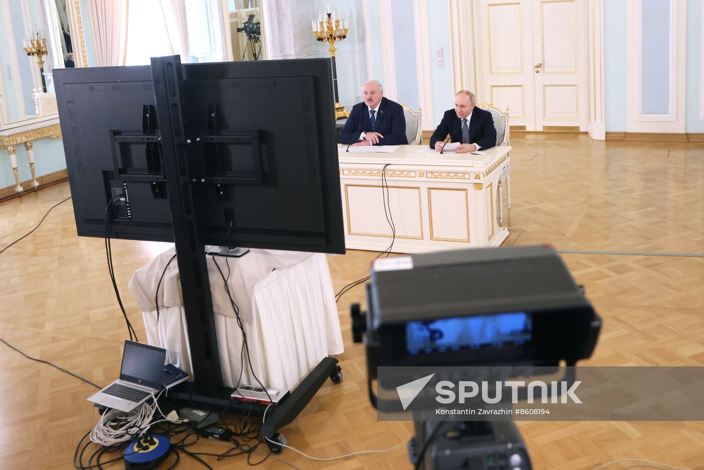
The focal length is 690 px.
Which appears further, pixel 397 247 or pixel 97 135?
pixel 397 247

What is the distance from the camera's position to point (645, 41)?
8812 mm

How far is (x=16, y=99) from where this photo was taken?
8984 millimetres

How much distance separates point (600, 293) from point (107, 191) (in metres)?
3.26

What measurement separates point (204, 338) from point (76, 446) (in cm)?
83

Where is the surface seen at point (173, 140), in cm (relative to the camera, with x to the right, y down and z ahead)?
(-81, -43, 312)

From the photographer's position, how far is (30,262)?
6.49m

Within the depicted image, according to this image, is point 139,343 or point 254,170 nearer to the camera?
point 254,170

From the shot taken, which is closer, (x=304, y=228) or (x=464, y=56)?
(x=304, y=228)

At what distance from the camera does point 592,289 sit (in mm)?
4797

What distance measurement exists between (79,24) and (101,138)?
740 centimetres

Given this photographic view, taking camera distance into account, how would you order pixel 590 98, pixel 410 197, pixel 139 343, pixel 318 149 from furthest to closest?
pixel 590 98, pixel 410 197, pixel 139 343, pixel 318 149

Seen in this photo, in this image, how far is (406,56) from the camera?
34.2 feet

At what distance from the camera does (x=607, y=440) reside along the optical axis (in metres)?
3.14

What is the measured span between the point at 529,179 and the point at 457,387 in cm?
689

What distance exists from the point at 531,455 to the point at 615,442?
394 millimetres

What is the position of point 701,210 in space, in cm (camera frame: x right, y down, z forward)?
(322, -23, 632)

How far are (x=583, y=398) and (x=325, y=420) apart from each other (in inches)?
51.7

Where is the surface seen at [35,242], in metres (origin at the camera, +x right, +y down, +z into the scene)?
(-3.27, 0.08, 7.11)

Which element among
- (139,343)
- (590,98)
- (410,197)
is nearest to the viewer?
(139,343)

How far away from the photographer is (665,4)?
28.0ft

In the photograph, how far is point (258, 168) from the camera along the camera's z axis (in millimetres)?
3008

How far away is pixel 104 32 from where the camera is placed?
9.98 m
